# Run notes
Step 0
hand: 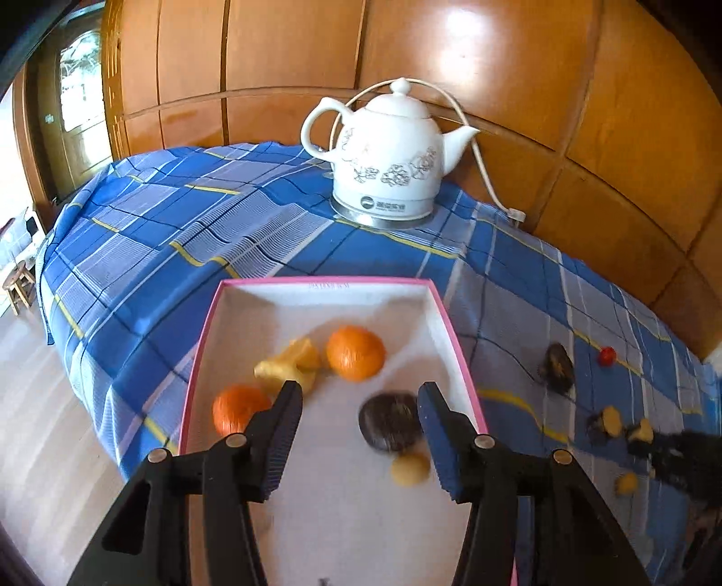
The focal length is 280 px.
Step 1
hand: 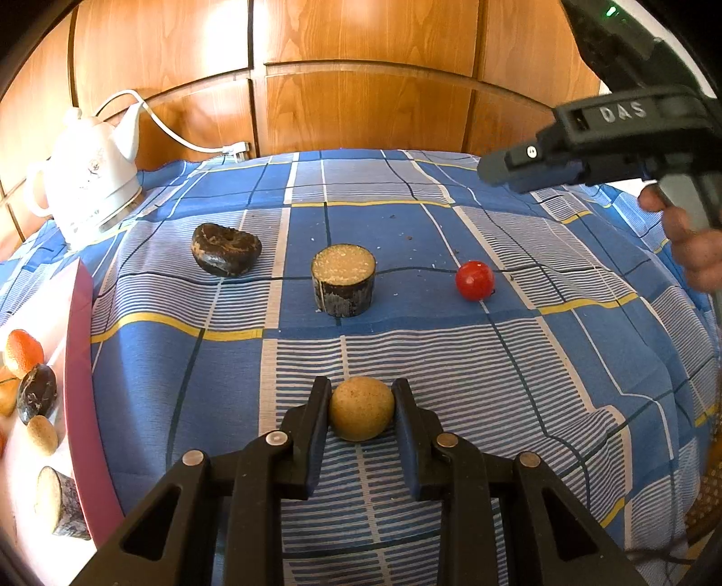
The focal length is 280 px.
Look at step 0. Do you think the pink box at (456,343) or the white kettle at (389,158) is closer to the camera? the pink box
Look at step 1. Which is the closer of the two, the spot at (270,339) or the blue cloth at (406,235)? the spot at (270,339)
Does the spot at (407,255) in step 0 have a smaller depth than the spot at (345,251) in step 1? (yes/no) no
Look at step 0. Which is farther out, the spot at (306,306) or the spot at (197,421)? the spot at (306,306)
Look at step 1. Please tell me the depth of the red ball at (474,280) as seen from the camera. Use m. around 0.159m
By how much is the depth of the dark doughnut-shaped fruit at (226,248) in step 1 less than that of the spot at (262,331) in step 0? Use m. 0.065m
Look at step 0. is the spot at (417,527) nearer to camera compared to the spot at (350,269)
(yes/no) yes
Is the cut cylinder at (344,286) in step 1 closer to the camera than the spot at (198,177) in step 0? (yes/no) yes
